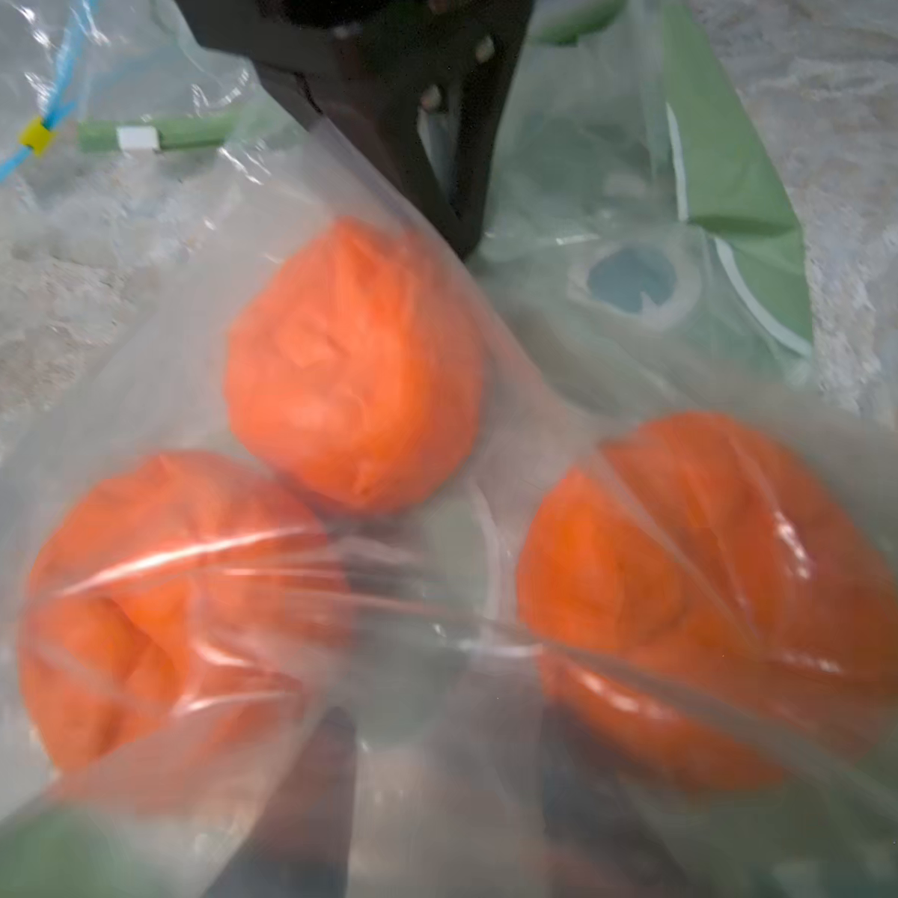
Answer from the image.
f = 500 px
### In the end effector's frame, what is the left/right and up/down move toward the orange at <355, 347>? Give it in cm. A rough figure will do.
left: 2; up: 5

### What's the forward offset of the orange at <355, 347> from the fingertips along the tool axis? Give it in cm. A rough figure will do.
6

